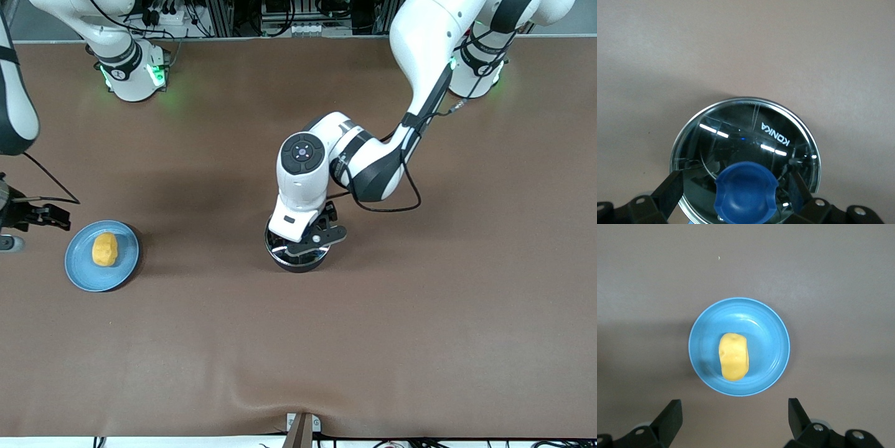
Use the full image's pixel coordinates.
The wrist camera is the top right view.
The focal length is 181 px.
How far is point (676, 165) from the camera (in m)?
0.206
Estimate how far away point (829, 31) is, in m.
0.268
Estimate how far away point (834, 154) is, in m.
0.290
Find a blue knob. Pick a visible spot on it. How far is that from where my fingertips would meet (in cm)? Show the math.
Where the fingertips would meet: at (736, 182), depth ≈ 16.4 cm
Blue knob: at (746, 194), depth ≈ 16.0 cm
Ahead = object depth − fingertip depth = 16.0 − 16.4 = -0.4 cm
Right of the fingertips ≈ 0.9 cm
Down from the fingertips ≈ 0.9 cm
Straight-line distance = √(ahead² + right² + down²) = √((-0.4)² + 0.9² + 0.9²) = 1.3 cm
